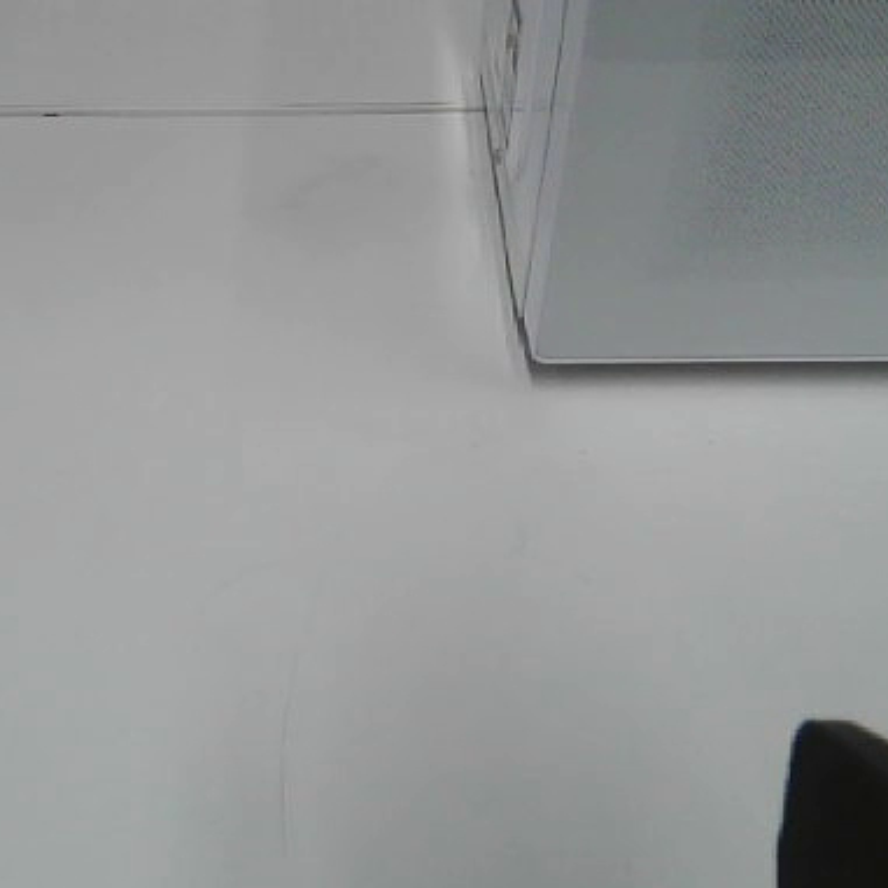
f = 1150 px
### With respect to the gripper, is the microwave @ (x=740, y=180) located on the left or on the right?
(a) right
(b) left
(a)

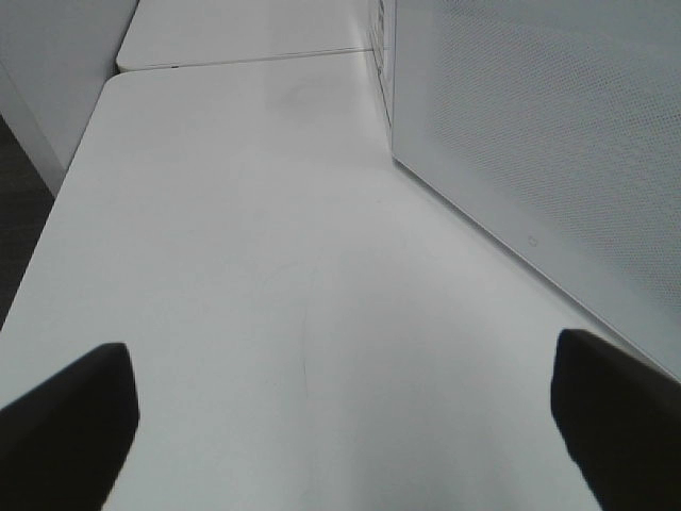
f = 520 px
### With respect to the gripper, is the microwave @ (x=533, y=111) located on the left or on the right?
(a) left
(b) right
(b)

